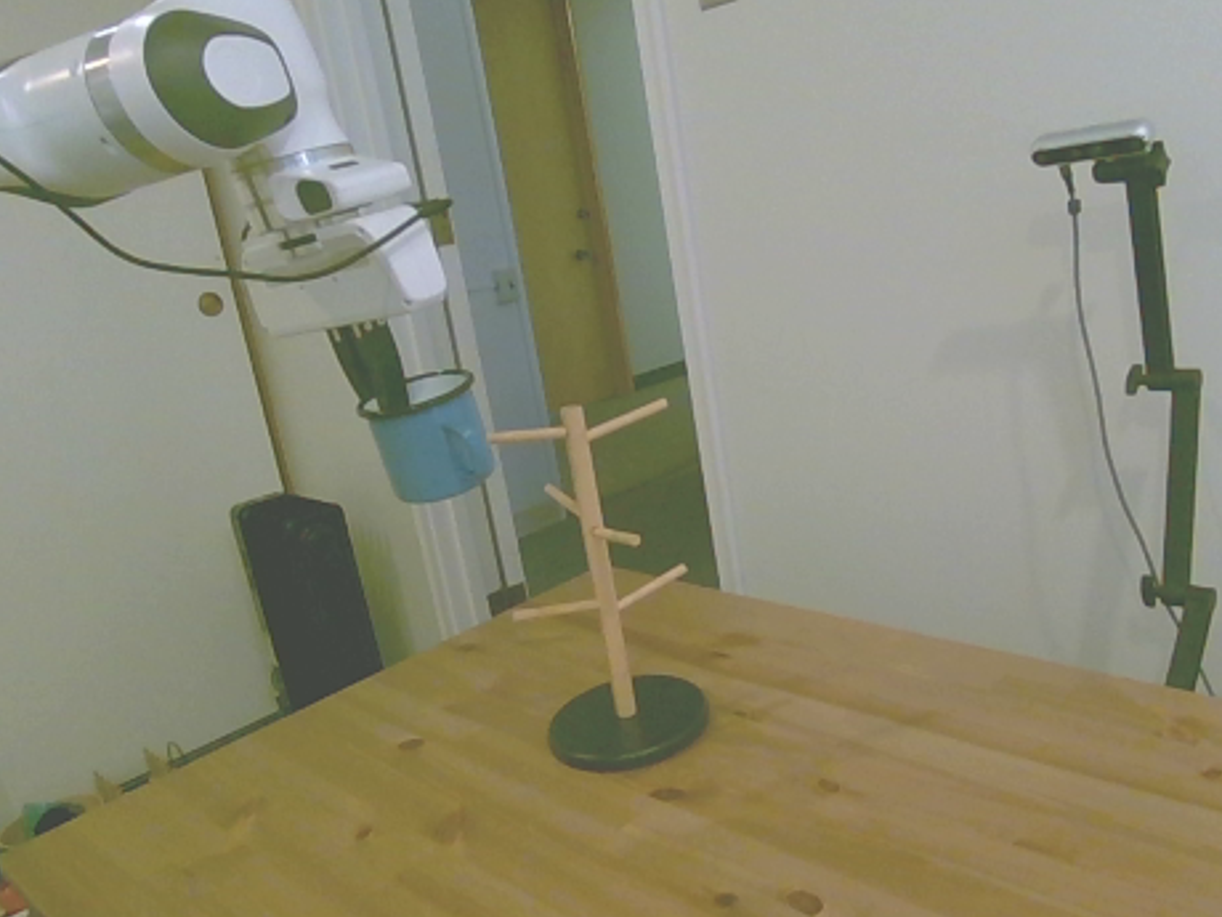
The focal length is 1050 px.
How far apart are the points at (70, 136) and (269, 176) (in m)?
0.118
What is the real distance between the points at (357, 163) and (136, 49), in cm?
15.8
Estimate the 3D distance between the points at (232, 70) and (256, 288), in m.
0.217
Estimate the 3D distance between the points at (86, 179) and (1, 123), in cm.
5.3
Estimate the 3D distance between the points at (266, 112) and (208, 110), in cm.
4.1
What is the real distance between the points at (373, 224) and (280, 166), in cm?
8.3
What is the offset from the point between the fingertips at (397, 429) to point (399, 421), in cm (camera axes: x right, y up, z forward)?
0.5, 0.6, -0.9
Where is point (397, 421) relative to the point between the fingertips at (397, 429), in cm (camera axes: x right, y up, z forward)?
0.4, 0.6, -1.1
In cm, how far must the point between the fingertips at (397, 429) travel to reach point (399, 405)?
2.3
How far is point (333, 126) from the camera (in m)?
0.763
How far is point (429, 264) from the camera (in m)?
0.752
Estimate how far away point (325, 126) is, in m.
0.755
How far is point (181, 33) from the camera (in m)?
0.638
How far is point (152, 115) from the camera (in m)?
0.639
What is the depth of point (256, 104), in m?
0.675
